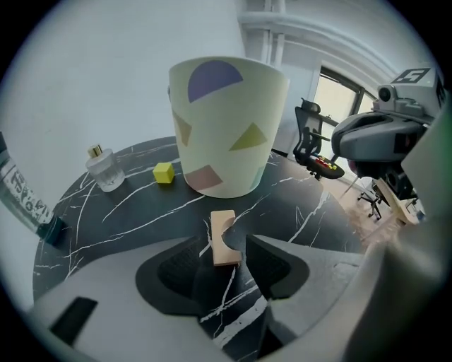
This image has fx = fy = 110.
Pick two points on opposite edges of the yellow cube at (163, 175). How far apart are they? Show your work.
Physical size ≈ 4.3 cm
Edges: (163, 162), (163, 184)
Size in the image = 184 - 162 = 22 px
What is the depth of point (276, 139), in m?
1.771
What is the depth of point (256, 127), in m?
0.110
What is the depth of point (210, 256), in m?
0.118
